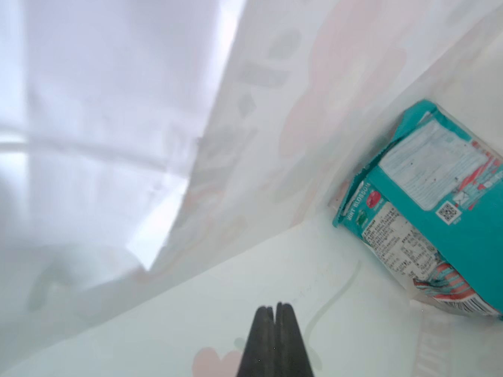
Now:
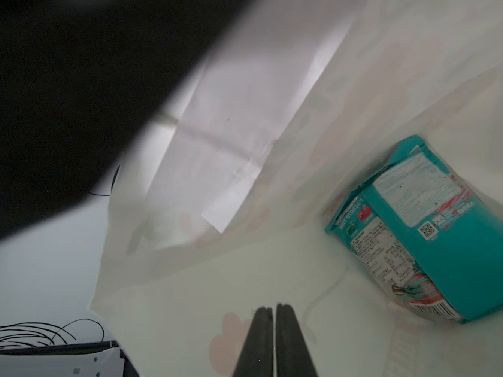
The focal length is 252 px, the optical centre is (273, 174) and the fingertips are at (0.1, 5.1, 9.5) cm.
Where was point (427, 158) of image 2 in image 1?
[442, 126]
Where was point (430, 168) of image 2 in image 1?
[446, 136]
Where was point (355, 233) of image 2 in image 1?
[365, 223]
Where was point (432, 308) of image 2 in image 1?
[462, 304]
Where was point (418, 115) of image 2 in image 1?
[423, 75]
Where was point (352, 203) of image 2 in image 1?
[359, 189]
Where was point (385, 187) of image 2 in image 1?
[394, 166]
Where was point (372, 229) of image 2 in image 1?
[384, 216]
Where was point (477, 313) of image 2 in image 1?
out of view
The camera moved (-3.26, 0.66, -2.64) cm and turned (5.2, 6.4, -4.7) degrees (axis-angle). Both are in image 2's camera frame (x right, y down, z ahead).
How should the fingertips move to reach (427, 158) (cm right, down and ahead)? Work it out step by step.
Match in image 1: (442, 126)
Lens distortion: small
Corrected for the turn = (442, 126) rotated by (-5.2, -6.4, 4.7) degrees = (405, 163)
Disparity in x = 405 - 427 = -22 px
Pixels from centre = 405 - 273 = 132 px
Depth = (focal length × move right - pixels from centre × move ahead) / disparity = (252 × (-3.26) - 132 × (-2.64)) / (-22) = (-821.52 - (-348.48)) / (-22) = -473.04 / (-22) = 21.5 cm
Right of the camera = (x - centre x) × depth / focal length = (427 - 273) × 21.5 / 252 = 13.1 cm
Down from the camera = (y - centre y) × depth / focal length = (158 - 174) × 21.5 / 252 = -1.4 cm
From the fingertips = (right, down, depth) - fingertips = (13.1, -1.4, 21.5) - (0.1, 5.1, 9.5) = (13.0, -6.5, 12.0) cm
If I closed now, would that point be between the fingertips? no
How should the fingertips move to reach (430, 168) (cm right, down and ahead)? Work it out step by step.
Match in image 1: (446, 136)
Lens distortion: small
Corrected for the turn = (446, 136) rotated by (-5.2, -6.4, 4.7) degrees = (408, 173)
Disparity in x = 408 - 430 = -22 px
Pixels from centre = 408 - 273 = 135 px
Depth = (focal length × move right - pixels from centre × move ahead) / disparity = (252 × (-3.26) - 135 × (-2.64)) / (-22) = (-821.52 - (-356.4)) / (-22) = -465.12 / (-22) = 21.1 cm
Right of the camera = (x - centre x) × depth / focal length = (430 - 273) × 21.1 / 252 = 13.1 cm
Down from the camera = (y - centre y) × depth / focal length = (168 - 174) × 21.1 / 252 = -0.5 cm
From the fingertips = (right, down, depth) - fingertips = (13.1, -0.5, 21.1) - (0.1, 5.1, 9.5) = (13.0, -5.6, 11.6) cm
If I closed now, would that point be between the fingertips? no
